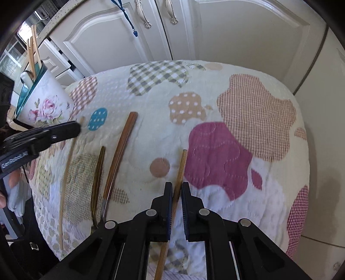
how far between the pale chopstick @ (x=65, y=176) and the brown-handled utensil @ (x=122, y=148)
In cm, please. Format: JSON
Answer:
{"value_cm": 12.7}
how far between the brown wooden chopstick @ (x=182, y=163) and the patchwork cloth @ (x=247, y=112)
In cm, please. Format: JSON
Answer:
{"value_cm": 10.2}
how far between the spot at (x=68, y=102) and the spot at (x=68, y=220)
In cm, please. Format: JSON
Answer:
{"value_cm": 22.5}
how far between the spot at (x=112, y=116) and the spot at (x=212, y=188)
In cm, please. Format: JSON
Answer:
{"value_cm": 16.5}
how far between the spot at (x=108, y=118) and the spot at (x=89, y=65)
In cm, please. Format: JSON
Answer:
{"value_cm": 46.2}
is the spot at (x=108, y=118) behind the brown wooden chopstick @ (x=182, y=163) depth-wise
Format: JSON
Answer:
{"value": true}
